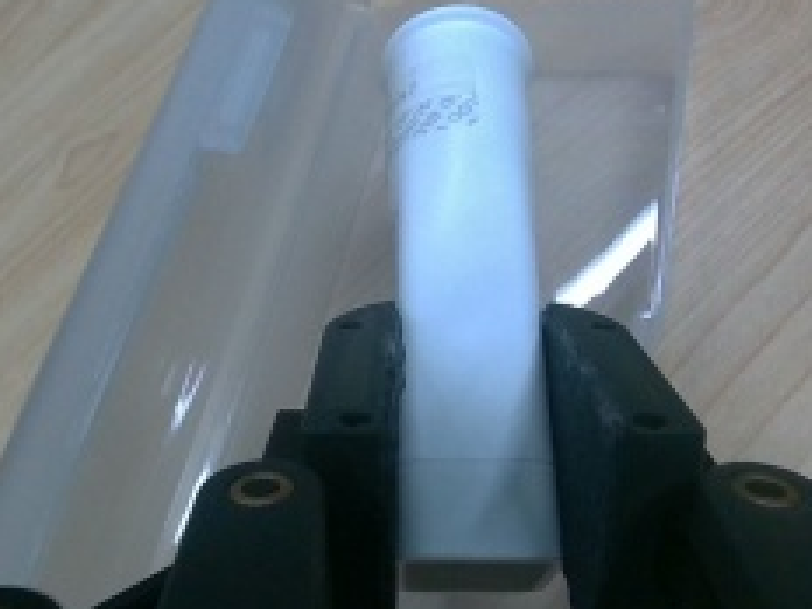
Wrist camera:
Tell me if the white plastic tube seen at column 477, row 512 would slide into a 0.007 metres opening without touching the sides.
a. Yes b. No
b
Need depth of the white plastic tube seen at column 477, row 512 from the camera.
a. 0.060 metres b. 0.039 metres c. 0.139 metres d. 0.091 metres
d
